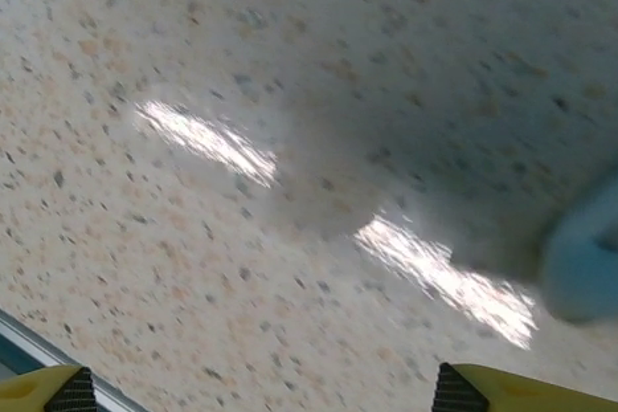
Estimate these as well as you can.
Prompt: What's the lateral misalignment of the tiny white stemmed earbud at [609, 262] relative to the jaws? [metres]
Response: 0.067 right

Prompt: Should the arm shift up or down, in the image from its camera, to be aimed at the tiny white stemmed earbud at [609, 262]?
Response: up

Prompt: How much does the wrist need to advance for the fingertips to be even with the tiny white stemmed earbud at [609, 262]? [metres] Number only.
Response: 0.016

